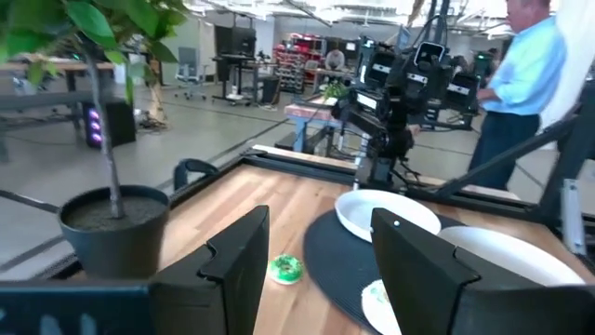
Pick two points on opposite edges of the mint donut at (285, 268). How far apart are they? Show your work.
Real span ≈ 4.1 cm
Opposite edges: (285, 255), (285, 284)
Apparent span = 284 - 255 = 29 px
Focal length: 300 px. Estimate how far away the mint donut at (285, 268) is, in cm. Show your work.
Depth = focal length × real span / apparent span = 300 × 4.1 / 29 = 42.4 cm
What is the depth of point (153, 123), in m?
3.71
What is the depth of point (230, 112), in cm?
479.0
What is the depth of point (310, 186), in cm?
73.6
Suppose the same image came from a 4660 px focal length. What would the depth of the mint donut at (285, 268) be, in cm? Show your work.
Depth = focal length × real span / apparent span = 4660 × 4.1 / 29 = 658.8 cm
